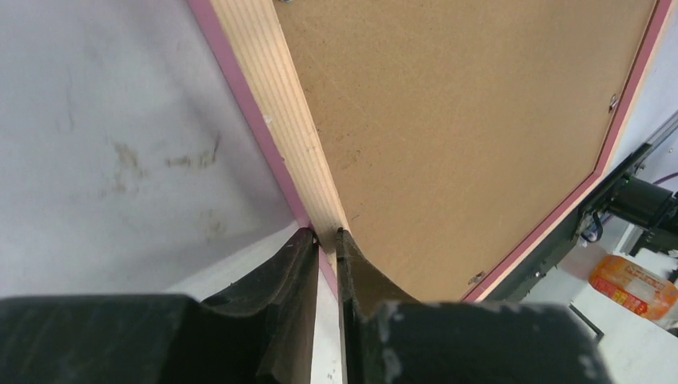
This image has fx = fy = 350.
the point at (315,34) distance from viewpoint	11.9 centimetres.
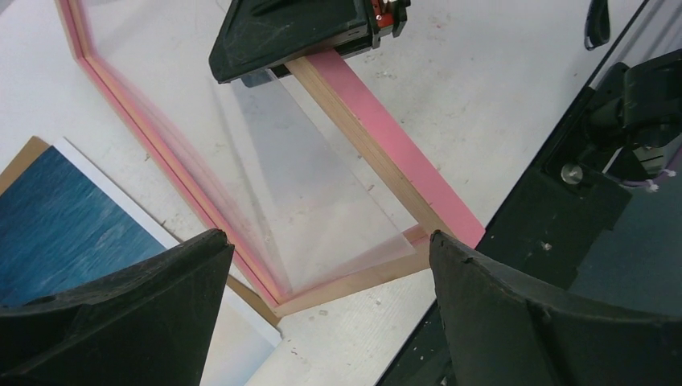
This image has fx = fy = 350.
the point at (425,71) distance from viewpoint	48.3 centimetres.
